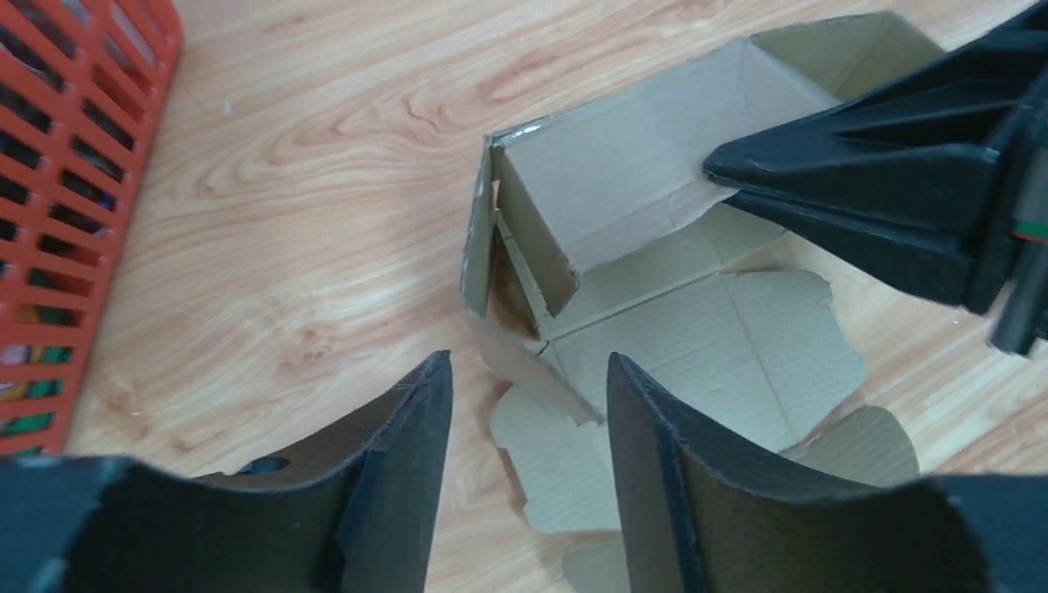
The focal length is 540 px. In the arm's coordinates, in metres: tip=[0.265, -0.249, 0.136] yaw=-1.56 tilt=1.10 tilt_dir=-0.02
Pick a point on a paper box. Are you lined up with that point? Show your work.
Paper box: at (598, 213)
Spot straight below the gripper: (512, 386)
Error right in the picture ~ 0.025 m
Error up in the picture ~ 0.053 m
Picture right, in the arm's axes = (cos(yaw), sin(yaw)) = (cos(-1.56), sin(-1.56)) = (0.011, -1.000)
Picture up, in the arm's axes = (-sin(yaw), cos(yaw)) = (1.000, 0.011)
Move = error right * picture right + error up * picture up = 0.025 * (0.011, -1.000) + 0.053 * (1.000, 0.011) = (0.053, -0.024) m
New position = tip + move = (0.265, -0.249) + (0.053, -0.024) = (0.318, -0.273) m
Length of the move = sqrt(0.053**2 + (-0.024)**2) = 0.058 m
Lined up (within 0.02 m)? 0.058 >= 0.02, so no
